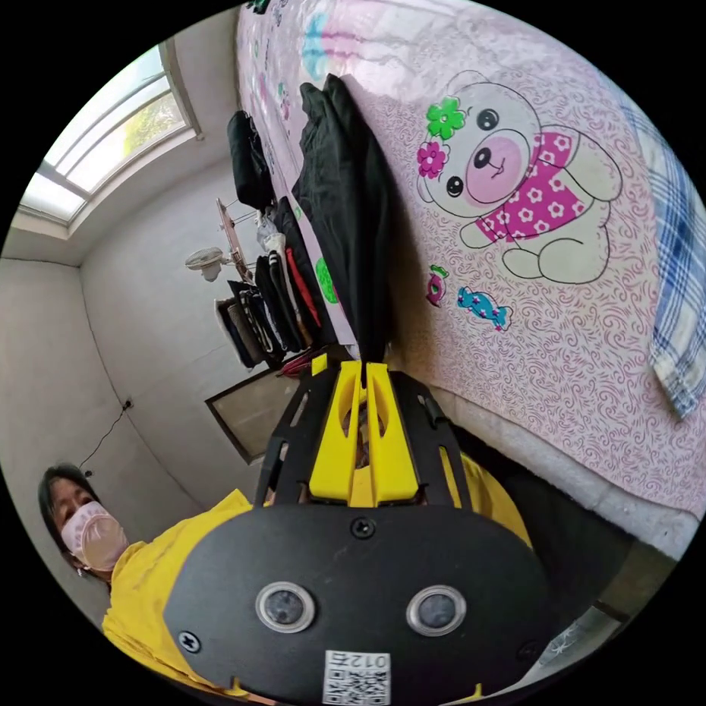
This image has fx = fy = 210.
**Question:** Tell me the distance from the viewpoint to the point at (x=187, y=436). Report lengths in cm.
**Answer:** 179.1

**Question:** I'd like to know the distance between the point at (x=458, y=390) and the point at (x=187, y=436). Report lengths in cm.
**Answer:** 262.4

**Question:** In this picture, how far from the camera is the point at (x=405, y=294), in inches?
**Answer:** 9.0

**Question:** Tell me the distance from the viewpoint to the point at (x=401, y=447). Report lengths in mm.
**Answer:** 69

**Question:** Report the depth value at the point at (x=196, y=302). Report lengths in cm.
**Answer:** 162.0

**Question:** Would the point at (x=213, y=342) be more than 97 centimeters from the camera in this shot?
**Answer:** yes

